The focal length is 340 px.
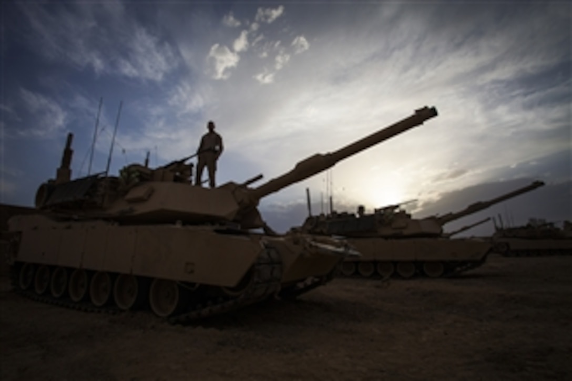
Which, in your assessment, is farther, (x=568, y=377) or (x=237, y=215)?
(x=237, y=215)

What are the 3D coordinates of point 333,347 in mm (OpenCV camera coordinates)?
(638, 2131, 4555)

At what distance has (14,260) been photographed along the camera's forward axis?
388 inches

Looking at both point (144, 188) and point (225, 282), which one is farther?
point (144, 188)

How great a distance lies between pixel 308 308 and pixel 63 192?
6.70 meters

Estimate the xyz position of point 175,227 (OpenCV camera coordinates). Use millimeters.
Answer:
(-1980, 668, 6012)

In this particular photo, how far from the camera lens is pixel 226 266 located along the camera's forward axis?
5.30 meters

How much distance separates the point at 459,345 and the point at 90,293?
738 cm

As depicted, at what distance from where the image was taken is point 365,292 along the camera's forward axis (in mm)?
10266

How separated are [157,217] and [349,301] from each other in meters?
5.11

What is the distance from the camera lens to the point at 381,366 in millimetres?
3764

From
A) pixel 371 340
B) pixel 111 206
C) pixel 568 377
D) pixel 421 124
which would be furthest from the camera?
pixel 111 206

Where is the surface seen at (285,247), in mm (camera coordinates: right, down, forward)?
(-14, 1001, 5922)

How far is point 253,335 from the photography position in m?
5.13

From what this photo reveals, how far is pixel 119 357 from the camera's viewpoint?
4113 millimetres

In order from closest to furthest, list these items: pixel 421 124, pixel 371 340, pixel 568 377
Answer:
pixel 568 377 → pixel 371 340 → pixel 421 124

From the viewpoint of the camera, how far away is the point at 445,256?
13.5 meters

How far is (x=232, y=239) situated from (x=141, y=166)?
12.4 feet

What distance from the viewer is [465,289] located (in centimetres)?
1006

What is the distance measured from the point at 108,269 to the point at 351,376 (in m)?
5.51

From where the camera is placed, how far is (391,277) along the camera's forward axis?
1460cm

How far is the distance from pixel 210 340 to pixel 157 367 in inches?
42.7

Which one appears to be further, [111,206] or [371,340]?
[111,206]
